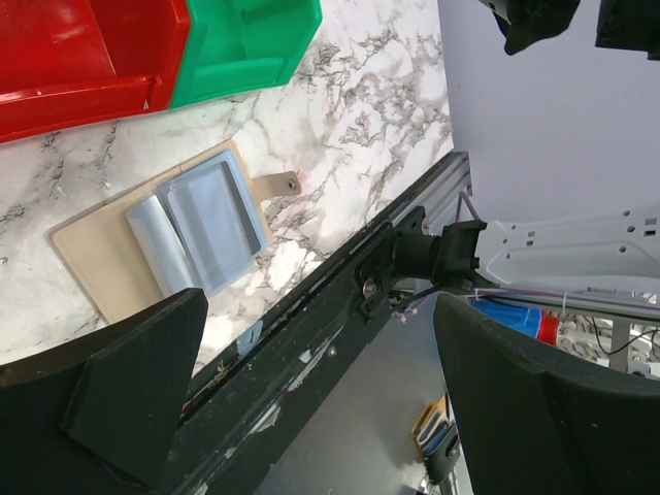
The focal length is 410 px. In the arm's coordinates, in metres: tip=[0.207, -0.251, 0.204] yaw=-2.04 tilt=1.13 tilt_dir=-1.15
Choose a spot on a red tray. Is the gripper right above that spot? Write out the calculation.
Red tray: at (84, 61)
Spot straight below the gripper: (91, 266)
Offset right in the picture ~ -0.001 m
Offset up in the picture ~ 0.127 m
Picture right, in the arm's axes = (cos(yaw), sin(yaw)) = (cos(-2.04), sin(-2.04)) = (-0.452, -0.892)
Picture up, in the arm's axes = (-sin(yaw), cos(yaw)) = (0.892, -0.452)
Move = offset right * picture right + offset up * picture up = -0.001 * (-0.452, -0.892) + 0.127 * (0.892, -0.452) = (0.114, -0.057) m
Goal = tip + move = (0.207, -0.251) + (0.114, -0.057) = (0.321, -0.308) m
Distance to move = sqrt(0.114**2 + (-0.057)**2) = 0.127 m
Lined up (within 0.02 m)? 0.127 >= 0.02, so no
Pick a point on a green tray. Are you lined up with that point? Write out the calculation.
Green tray: at (245, 45)
Spot straight below the gripper: (91, 266)
Offset right in the picture ~ 0.126 m
Offset up in the picture ~ 0.176 m
Picture right, in the arm's axes = (cos(yaw), sin(yaw)) = (cos(-2.04), sin(-2.04)) = (-0.452, -0.892)
Picture up, in the arm's axes = (-sin(yaw), cos(yaw)) = (0.892, -0.452)
Move = offset right * picture right + offset up * picture up = 0.126 * (-0.452, -0.892) + 0.176 * (0.892, -0.452) = (0.100, -0.192) m
Goal = tip + move = (0.207, -0.251) + (0.100, -0.192) = (0.307, -0.443) m
Distance to move = sqrt(0.100**2 + (-0.192)**2) = 0.216 m
Lined up (within 0.02 m)? 0.216 >= 0.02, so no
